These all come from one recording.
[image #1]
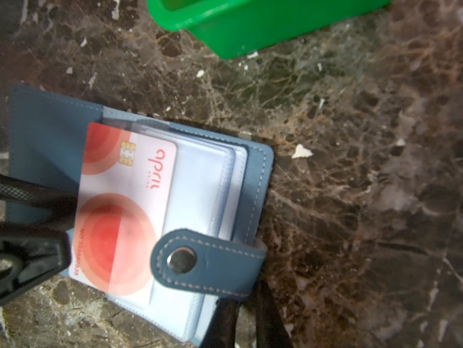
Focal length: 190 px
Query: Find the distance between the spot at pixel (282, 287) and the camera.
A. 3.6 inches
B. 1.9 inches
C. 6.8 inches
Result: A. 3.6 inches
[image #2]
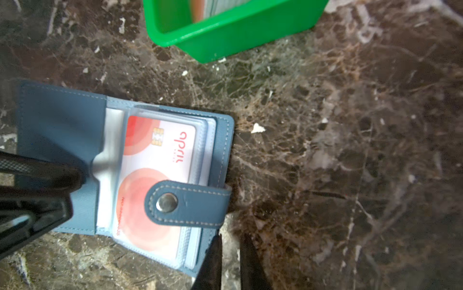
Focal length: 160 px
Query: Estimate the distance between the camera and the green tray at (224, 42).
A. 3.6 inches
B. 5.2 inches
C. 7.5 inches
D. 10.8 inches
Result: A. 3.6 inches
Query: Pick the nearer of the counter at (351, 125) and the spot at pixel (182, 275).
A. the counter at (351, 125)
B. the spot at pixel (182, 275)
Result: A. the counter at (351, 125)
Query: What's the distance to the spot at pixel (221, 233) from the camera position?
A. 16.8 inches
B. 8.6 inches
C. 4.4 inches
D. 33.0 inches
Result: C. 4.4 inches
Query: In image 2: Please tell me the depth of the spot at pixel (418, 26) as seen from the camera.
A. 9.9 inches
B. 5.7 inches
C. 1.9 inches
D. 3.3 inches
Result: D. 3.3 inches
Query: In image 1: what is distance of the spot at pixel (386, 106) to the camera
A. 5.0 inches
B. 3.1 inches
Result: B. 3.1 inches
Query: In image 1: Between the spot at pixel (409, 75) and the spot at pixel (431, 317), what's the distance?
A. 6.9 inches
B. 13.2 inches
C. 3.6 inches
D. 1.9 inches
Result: C. 3.6 inches
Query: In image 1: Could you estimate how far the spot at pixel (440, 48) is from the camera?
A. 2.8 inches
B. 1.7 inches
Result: A. 2.8 inches
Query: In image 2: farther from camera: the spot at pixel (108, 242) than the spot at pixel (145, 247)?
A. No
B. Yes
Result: B. Yes
